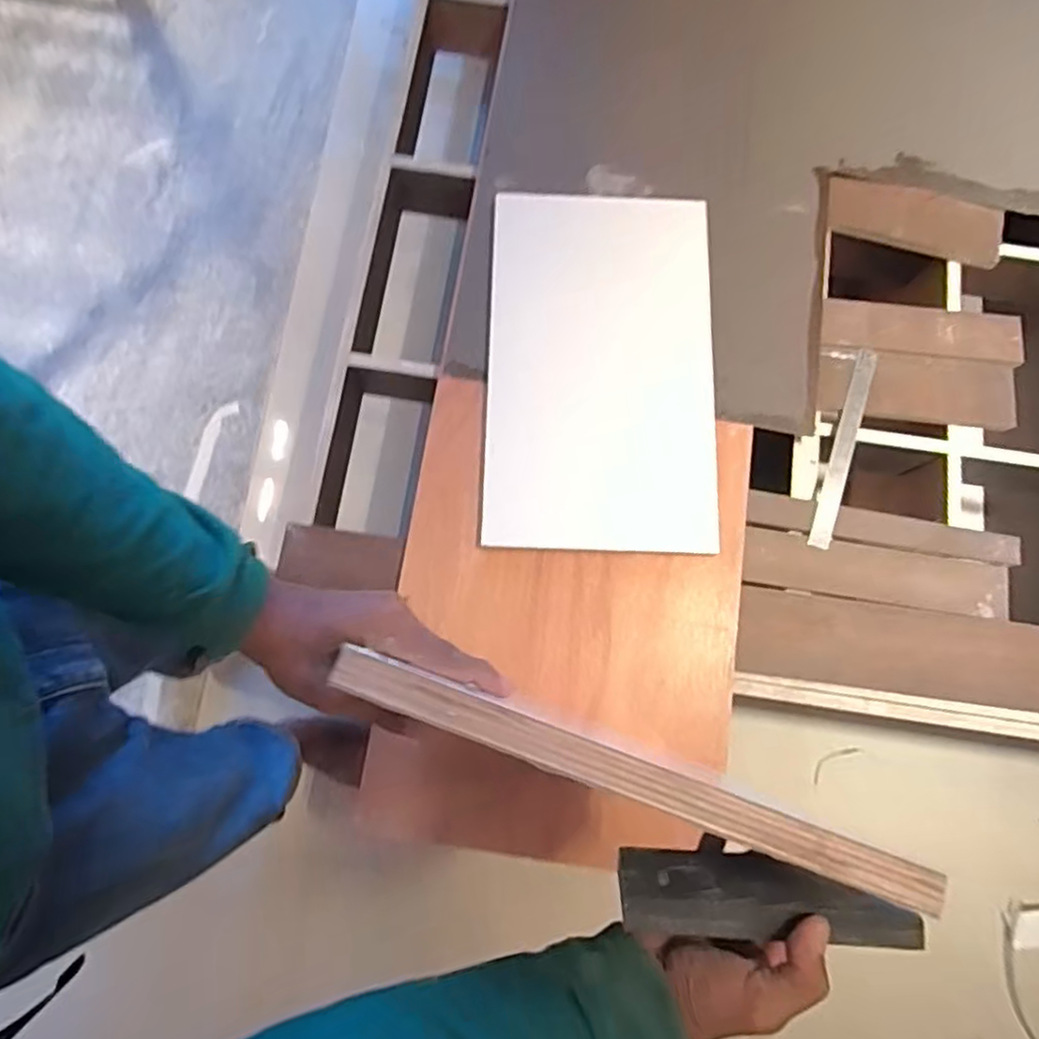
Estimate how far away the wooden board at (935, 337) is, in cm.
101.3
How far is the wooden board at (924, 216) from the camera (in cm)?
106.1
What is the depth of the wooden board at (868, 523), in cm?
94.4
